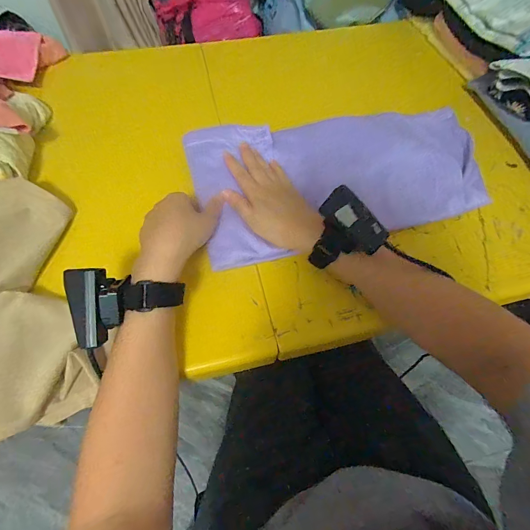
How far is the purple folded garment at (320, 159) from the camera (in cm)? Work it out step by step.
Edges: (197, 198), (471, 138)
Real size ≈ 37.1 cm
Size in the image = √((471 - 197)² + (198 - 138)²) = 280 px
Focal length ≈ 320 px
Distance = focal length · real size / size in the image = 320 · 37.1 / 280 = 42.4 cm
